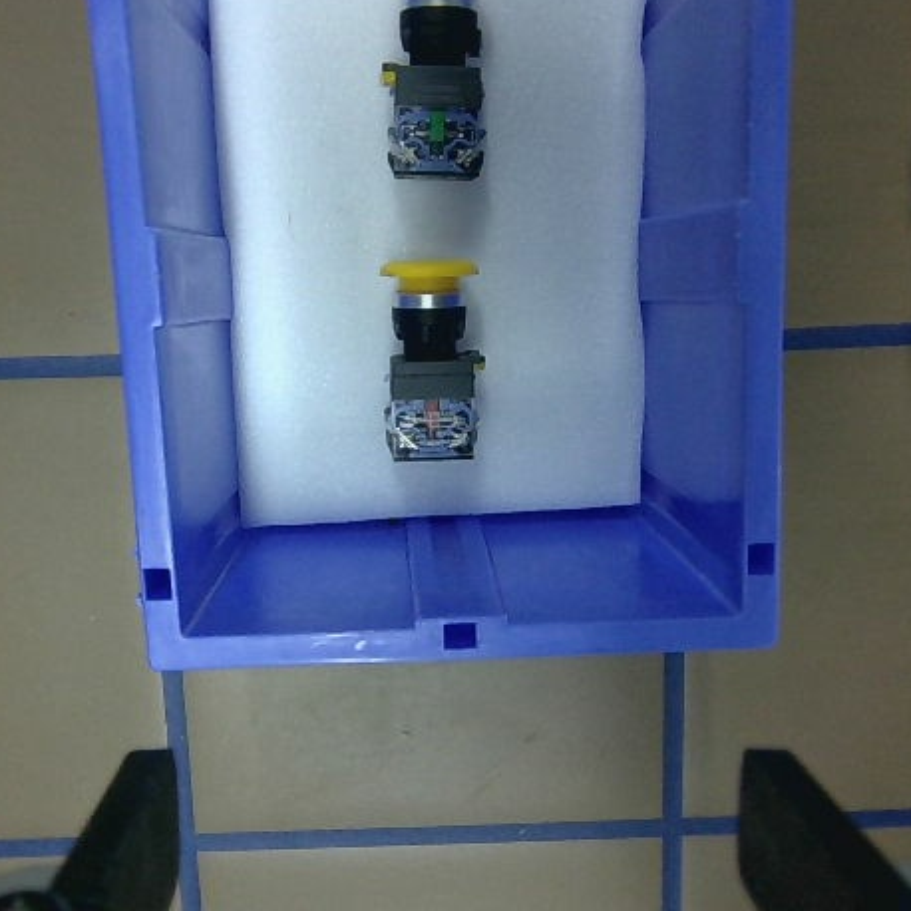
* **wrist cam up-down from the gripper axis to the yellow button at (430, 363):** Up: 6.4 centimeters
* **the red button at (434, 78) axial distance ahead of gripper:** 20.0 centimeters
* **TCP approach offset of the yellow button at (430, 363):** 20.6 centimeters
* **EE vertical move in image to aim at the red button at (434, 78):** Up
